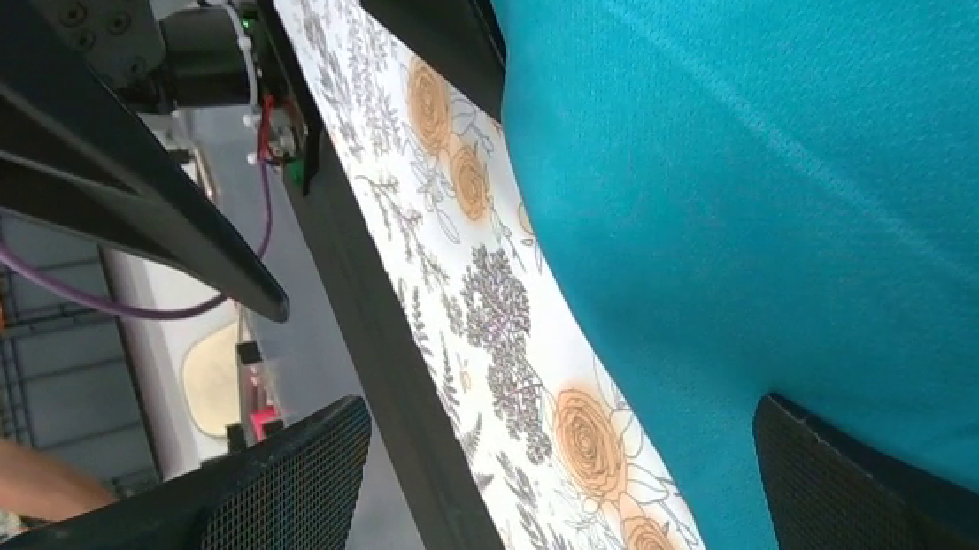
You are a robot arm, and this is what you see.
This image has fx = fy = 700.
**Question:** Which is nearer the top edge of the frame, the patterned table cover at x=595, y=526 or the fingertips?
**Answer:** The fingertips

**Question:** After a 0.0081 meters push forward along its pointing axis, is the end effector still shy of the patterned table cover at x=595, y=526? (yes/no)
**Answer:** Yes

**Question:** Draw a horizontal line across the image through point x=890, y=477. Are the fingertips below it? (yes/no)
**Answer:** No

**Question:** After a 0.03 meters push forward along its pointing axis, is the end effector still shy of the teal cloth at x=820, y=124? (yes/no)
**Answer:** No

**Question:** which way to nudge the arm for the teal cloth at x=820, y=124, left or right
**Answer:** right

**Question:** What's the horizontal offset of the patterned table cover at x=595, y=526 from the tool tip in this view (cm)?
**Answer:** 1.1 to the right

